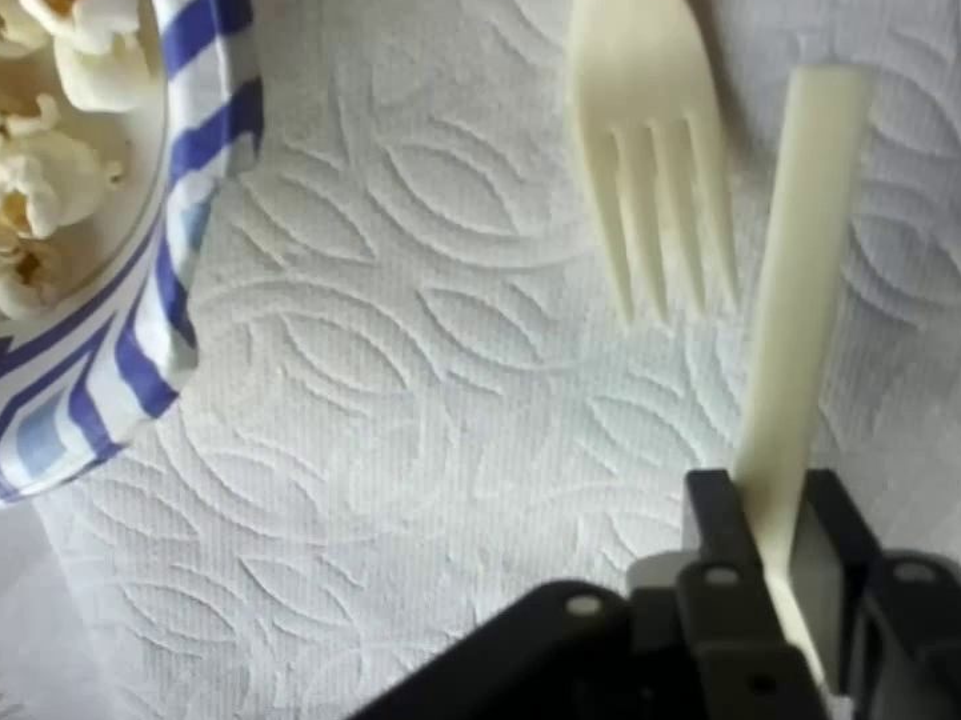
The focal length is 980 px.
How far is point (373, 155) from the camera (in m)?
0.172
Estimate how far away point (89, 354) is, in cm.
15.8
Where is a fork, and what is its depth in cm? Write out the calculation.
Pixel: (640, 78)
Endpoints: (571, 134), (720, 118)
Apparent size = √((720 − 571)² + (134 − 118)²) = 150 px
Actual size ≈ 2.5 cm
Distance = focal length × actual size / apparent size = 980 × 2.5 / 150 = 16.3 cm
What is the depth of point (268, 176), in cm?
17.4
